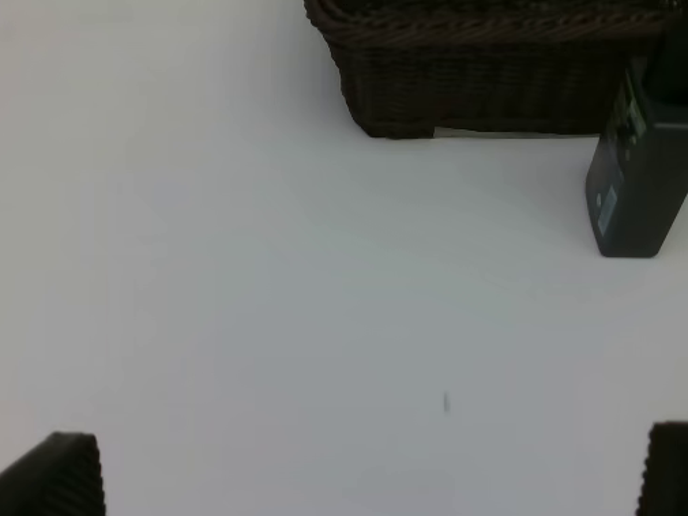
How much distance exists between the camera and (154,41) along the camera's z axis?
598 mm

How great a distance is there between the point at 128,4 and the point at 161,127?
0.463ft

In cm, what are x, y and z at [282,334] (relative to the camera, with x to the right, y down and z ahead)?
(-3.3, 4.1, 44.0)

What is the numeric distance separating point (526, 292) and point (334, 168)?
14.5 cm

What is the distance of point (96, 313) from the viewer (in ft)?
1.463

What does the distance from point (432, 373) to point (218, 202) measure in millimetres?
170

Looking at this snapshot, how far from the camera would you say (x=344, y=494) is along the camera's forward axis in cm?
38.3

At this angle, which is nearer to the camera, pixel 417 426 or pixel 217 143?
pixel 417 426

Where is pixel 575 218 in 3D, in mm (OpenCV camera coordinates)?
(139, -24, 497)

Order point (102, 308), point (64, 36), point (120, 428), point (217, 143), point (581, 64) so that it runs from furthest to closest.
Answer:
1. point (64, 36)
2. point (217, 143)
3. point (581, 64)
4. point (102, 308)
5. point (120, 428)

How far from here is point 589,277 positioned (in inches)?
18.44

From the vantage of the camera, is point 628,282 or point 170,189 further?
point 170,189

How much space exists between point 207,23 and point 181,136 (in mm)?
122

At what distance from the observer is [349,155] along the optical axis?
0.528 meters

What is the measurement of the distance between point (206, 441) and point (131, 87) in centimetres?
27.5

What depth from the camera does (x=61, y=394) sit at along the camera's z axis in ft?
1.359

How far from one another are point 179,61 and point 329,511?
0.344 metres

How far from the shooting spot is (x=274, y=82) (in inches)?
22.54

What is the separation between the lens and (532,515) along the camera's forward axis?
37.9cm

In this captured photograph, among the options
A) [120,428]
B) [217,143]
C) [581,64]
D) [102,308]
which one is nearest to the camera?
[120,428]

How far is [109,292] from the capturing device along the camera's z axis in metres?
0.455

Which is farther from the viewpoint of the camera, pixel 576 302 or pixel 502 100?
pixel 502 100

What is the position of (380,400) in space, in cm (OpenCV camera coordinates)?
(1.8, 7.2, 41.5)
